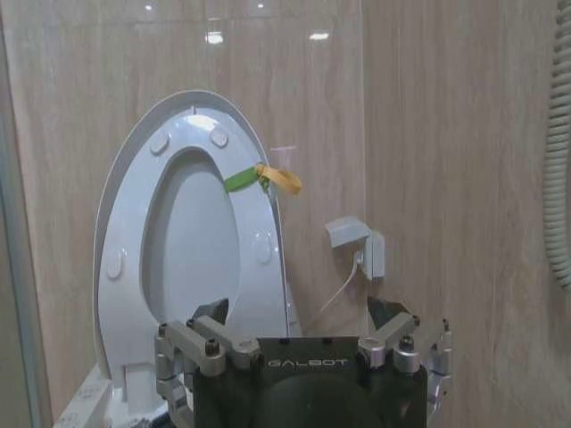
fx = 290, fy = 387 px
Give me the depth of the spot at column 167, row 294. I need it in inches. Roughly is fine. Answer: 25
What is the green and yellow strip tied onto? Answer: The toilet seat
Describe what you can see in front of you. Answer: You are in a bathroom with beige, wood-grain-patterned walls, facing a toilet whose seat and lid are both up. A green and yellow strip is tied to the seat, and a wall outlet with a flipped-up cover is to the right. A coiled cord hangs at the far right, and your gripper is at the bottom of the view.
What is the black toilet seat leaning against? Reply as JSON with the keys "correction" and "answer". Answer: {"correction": "The toilet seat is white, not black.", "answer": "the raised toilet lid"}
